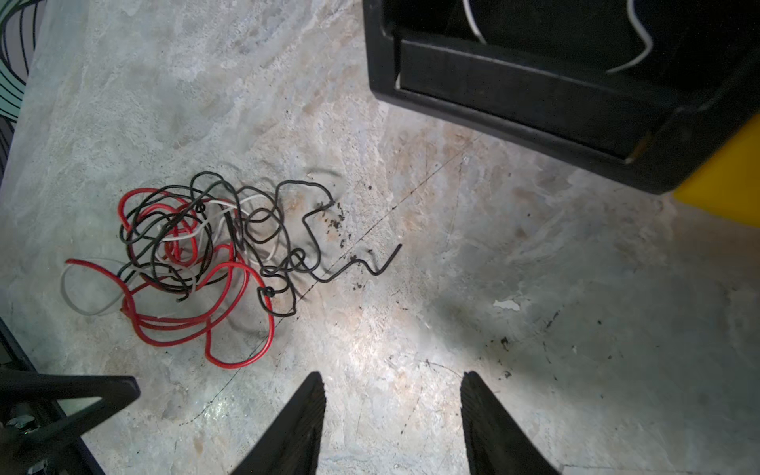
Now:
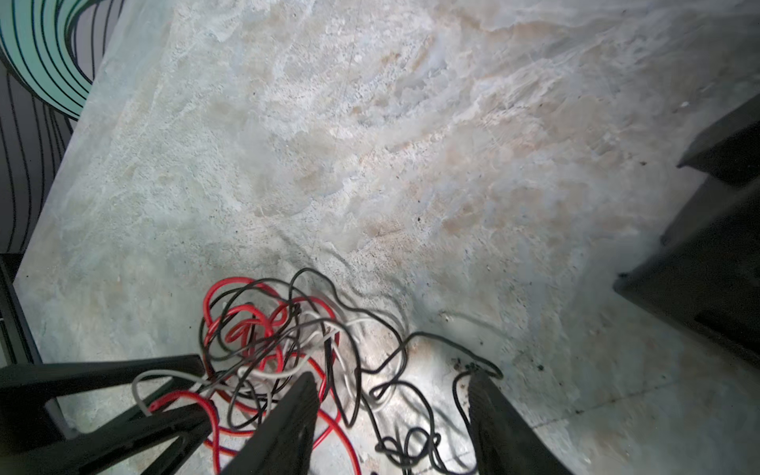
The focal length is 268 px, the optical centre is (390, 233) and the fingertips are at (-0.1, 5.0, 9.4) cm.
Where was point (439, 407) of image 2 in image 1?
[309, 240]
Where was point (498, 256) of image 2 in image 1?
[338, 120]
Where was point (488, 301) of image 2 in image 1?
[335, 154]
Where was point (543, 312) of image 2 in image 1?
[368, 148]
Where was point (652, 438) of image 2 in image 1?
[434, 207]
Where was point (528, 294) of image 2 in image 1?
[358, 140]
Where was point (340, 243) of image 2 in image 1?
[237, 148]
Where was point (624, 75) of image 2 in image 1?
out of view
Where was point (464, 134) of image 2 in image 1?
[309, 40]
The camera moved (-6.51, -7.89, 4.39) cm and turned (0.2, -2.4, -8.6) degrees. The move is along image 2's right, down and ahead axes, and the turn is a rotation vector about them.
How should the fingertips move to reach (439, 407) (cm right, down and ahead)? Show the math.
Match in image 1: (309, 240)
Lens distortion: small
With the camera's turn undone = (309, 240) rotated by (-0.2, 2.4, 8.6) degrees = (321, 230)
Disparity in y = 230 - 407 = -177 px
Pixels from centre = 230 - 233 = -3 px
Depth = (focal length * move down - pixels from centre * move ahead) / disparity = (268 * (-7.89) - (-3) * 4.39) / (-177) = (-2114.52 - (-13.17)) / (-177) = -2101.35 / (-177) = 11.9 cm
Right of the camera: about 2.1 cm
Down from the camera: about 7.2 cm
Offset = (right, down, depth) - fingertips = (2.1, 7.2, 11.9) - (-0.1, 5.0, 9.4) = (2.2, 2.2, 2.5) cm
Is that point where the fingertips would close? no
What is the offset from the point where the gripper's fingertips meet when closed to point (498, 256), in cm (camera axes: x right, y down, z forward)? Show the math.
Match in image 1: (338, 120)
Lens distortion: small
With the camera's turn undone = (338, 120) rotated by (-0.2, 2.4, 8.6) degrees = (367, 116)
Disparity in y = 116 - 256 = -140 px
Pixels from centre = 116 - 233 = -117 px
Depth = (focal length * move down - pixels from centre * move ahead) / disparity = (268 * (-7.89) - (-117) * 4.39) / (-140) = (-2114.52 - (-513.63)) / (-140) = -1600.89 / (-140) = 11.4 cm
Right of the camera = (x - centre x) * depth / focal length = (498 - 390) * 11.4 / 268 = 4.6 cm
Down from the camera = (y - centre y) * depth / focal length = (256 - 233) * 11.4 / 268 = 1.0 cm
Offset = (right, down, depth) - fingertips = (4.6, 1.0, 11.4) - (-0.1, 5.0, 9.4) = (4.7, -4.0, 2.0) cm
Is that point where the fingertips would close? no
